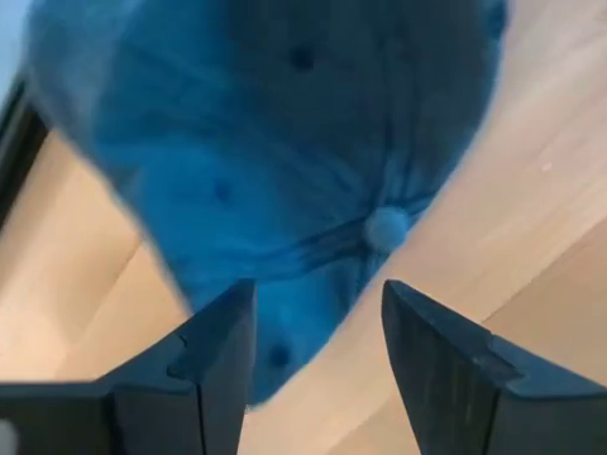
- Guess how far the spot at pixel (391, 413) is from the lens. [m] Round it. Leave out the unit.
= 0.18
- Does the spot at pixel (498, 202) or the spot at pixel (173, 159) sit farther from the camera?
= spot at pixel (173, 159)
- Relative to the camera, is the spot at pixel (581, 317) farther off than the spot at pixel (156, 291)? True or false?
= false
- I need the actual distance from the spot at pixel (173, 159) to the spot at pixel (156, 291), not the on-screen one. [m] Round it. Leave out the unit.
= 0.08
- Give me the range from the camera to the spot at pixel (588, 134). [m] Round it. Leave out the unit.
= 0.15
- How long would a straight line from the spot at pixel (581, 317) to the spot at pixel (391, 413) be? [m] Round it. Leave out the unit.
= 0.08
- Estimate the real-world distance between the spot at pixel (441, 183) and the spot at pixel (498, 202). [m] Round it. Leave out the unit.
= 0.02
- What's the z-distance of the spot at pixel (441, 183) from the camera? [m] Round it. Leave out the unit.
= 0.16
